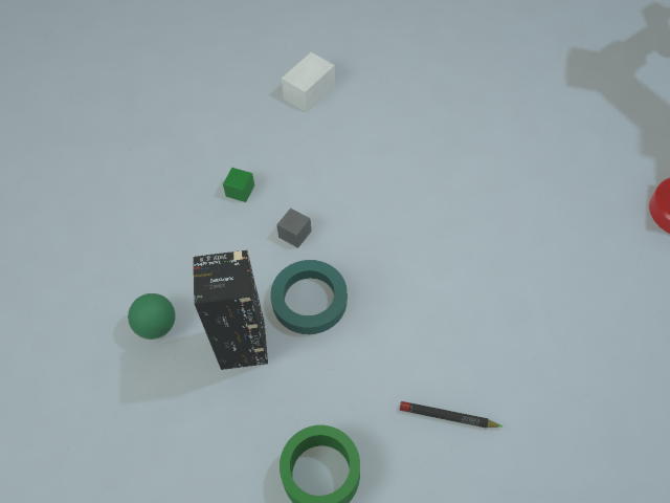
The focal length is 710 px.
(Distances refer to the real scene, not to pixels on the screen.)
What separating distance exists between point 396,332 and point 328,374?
4.68 inches

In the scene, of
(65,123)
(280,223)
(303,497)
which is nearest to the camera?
(303,497)

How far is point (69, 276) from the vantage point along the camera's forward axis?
1.107 meters

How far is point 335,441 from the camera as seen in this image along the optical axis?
3.033 ft

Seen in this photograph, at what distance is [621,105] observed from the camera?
127.0 cm

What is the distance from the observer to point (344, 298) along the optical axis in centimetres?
105.0

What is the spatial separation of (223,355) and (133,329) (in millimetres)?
140

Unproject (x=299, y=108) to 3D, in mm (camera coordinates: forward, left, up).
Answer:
(1281, 63, 257)

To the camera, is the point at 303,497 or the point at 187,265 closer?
the point at 303,497

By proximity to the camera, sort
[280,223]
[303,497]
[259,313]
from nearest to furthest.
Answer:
[303,497], [259,313], [280,223]

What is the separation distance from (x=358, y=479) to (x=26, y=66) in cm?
99.7

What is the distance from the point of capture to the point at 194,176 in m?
1.205

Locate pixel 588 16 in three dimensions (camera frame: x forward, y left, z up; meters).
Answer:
(1.394, -0.498, 0.461)

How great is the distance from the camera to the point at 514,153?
1217 millimetres

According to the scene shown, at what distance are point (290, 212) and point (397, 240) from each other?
0.574 ft

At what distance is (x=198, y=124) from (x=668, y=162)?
2.665 ft

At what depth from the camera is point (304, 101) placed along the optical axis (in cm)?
125.4

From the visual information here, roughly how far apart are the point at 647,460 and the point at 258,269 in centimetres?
61.1

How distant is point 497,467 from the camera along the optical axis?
939 mm

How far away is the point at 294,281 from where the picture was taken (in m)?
1.088

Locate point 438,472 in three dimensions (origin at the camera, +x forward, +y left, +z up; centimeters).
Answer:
(93.8, -13.6, -29.1)

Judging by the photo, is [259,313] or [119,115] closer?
[259,313]
